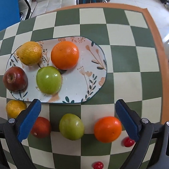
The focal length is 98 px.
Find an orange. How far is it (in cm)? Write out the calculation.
Location: (65, 55)
Opposite edges: (50, 55), (79, 55)
Span in the image = 79 - 50 = 29 px
Physical span ≈ 6.1 cm
Distance from the camera = focal length × physical span / span in the image = 98 × 6.1 / 29 = 20.6 cm
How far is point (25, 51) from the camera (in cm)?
19.3
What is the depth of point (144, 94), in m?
0.21
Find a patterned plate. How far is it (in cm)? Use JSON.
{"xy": [91, 76], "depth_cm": 22.4}
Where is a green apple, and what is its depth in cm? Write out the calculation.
Location: (49, 80)
Opposite edges: (49, 65), (49, 94)
Span in the image = 94 - 65 = 29 px
Physical span ≈ 6.1 cm
Distance from the camera = focal length × physical span / span in the image = 98 × 6.1 / 29 = 20.6 cm
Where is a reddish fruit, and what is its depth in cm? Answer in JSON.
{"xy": [41, 127], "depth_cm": 17.7}
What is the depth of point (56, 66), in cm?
20.9
